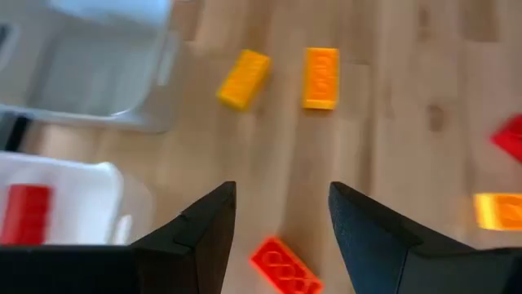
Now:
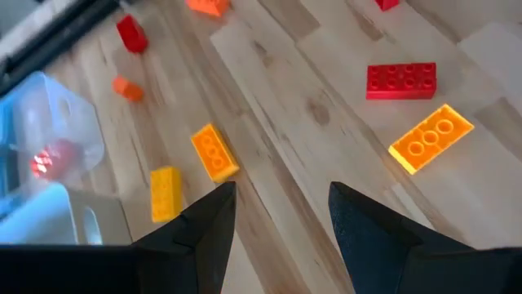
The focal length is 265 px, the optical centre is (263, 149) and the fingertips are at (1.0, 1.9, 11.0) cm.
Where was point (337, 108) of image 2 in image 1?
[457, 126]
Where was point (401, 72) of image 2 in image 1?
out of view
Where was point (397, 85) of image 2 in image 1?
out of view
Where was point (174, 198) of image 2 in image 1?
[251, 90]
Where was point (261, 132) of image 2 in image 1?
[371, 95]
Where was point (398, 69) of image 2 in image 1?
out of view
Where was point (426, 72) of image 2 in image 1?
out of view
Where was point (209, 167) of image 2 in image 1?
[308, 87]
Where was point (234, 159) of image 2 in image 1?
[338, 97]
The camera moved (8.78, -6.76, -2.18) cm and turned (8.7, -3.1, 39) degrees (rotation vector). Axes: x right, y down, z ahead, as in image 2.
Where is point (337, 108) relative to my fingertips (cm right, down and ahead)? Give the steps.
Same point in image 1: (457, 126)
Lens distortion: small
Corrected for the turn = (457, 126) rotated by (-8.7, 3.1, -39) degrees = (425, 42)
Shift in x = 425 - 337 = 88 px
Pixels from centre = 425 - 263 = 162 px
Depth = (focal length × move right - pixels from centre × move ahead) / shift = (265 × 8.78 - 162 × (-2.18)) / 88 = (2326.7 - (-353.16)) / 88 = 2679.86 / 88 = 30.5 cm
Right of the camera = (x - centre x) × depth / focal length = (337 - 263) × 30.5 / 265 = 8.5 cm
Down from the camera = (y - centre y) × depth / focal length = (108 - 149) × 30.5 / 265 = -4.7 cm
From the fingertips = (right, down, depth) - fingertips = (8.5, -4.7, 30.5) - (1.0, 1.9, 11.0) = (7.5, -6.6, 19.5) cm
Would the fingertips close on that exact spot? no
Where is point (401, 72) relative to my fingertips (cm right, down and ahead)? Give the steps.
Same point in image 1: out of view, so can't triangulate
Depth by eye ≈ 26.4 cm
Right of the camera ≈ 13.9 cm
Down from the camera ≈ -7.8 cm
From the fingertips = (right, down, depth) - fingertips = (13.9, -7.8, 26.4) - (1.0, 1.9, 11.0) = (12.9, -9.7, 15.4) cm
Would the fingertips close on that exact spot? no
